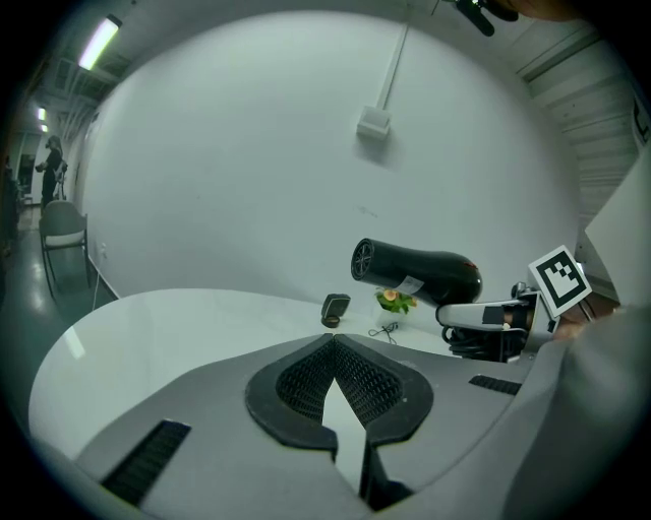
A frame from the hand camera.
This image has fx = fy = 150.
Operator: How much distance separates the camera from the small pale flower pot near (392,316)? Tell me briefly.
Robot: It's 40.9 centimetres away.
Operator: How much distance separates the camera from pixel (192,242)? Tell me briefly.
Robot: It's 46.5 centimetres away.
Operator: How much distance separates the camera from pixel (316,302)? Tell me briefly.
Robot: It's 48.2 centimetres away.
Operator: How much distance separates the camera from pixel (454,268)? Tell me briefly.
Robot: It's 15.9 centimetres away.
Operator: How much distance separates the camera from pixel (255,128)? Tell me briefly.
Robot: It's 38.5 centimetres away.
Operator: How much distance separates the camera from pixel (289,372)? Tell me briefly.
Robot: It's 6.3 centimetres away.
